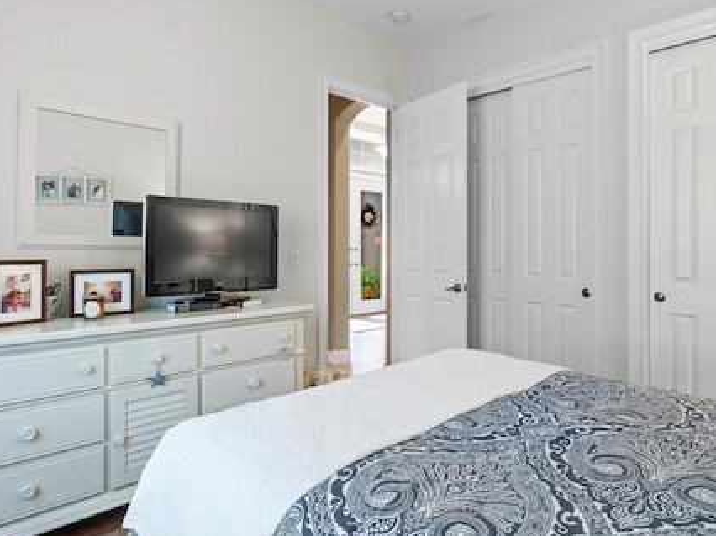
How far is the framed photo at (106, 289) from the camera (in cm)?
241.6
